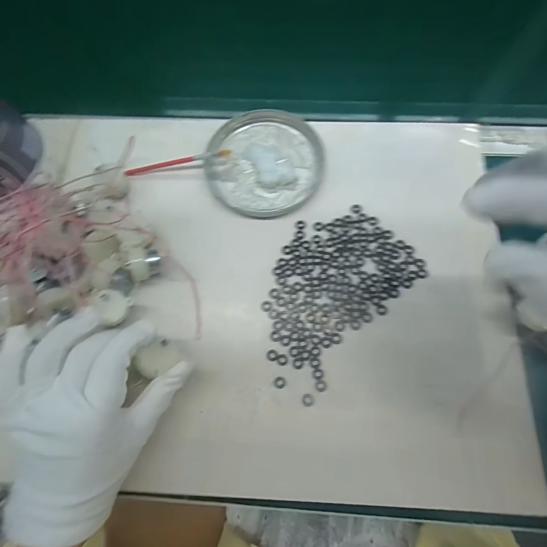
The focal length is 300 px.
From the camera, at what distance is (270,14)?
32.79 inches

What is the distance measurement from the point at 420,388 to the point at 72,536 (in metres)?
0.287

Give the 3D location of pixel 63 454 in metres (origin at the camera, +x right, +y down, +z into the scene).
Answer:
(-0.139, 0.120, 0.202)

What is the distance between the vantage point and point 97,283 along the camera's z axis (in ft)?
0.920

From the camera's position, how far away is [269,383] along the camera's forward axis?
0.906ft

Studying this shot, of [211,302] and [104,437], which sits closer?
[104,437]

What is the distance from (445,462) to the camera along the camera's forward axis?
25.7 centimetres

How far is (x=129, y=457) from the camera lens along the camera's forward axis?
8.70 inches

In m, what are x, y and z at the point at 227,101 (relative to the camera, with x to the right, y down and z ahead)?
(-0.138, -0.516, 0.911)

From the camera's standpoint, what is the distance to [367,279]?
0.990 feet

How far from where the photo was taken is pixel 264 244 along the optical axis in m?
0.316

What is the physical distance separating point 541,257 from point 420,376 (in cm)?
18.2

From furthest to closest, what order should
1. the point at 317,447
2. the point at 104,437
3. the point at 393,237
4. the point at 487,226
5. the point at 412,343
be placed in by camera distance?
the point at 393,237 → the point at 412,343 → the point at 317,447 → the point at 104,437 → the point at 487,226

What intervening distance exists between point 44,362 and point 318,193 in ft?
0.928

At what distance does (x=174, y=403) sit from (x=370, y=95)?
0.999 m

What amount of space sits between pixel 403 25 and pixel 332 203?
0.816m

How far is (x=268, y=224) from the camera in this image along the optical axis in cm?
32.3

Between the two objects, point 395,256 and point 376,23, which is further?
point 376,23

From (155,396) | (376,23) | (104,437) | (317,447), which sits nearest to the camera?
(104,437)

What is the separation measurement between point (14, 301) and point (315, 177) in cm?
30.5

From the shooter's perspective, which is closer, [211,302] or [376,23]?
[211,302]

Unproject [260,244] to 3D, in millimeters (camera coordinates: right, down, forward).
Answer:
(-14, -30, 316)

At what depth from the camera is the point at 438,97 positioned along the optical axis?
841 millimetres
